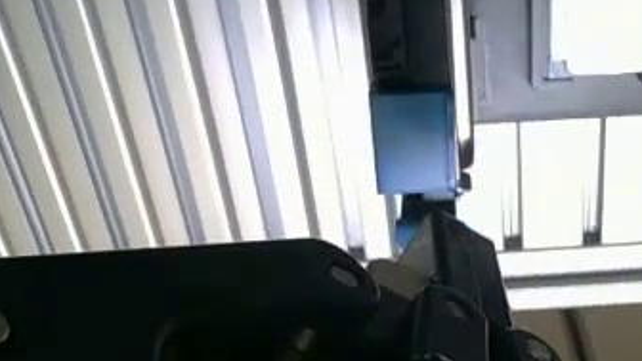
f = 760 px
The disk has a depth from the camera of one hundred eighty-nine millimetres.
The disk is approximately twenty millimetres in width.
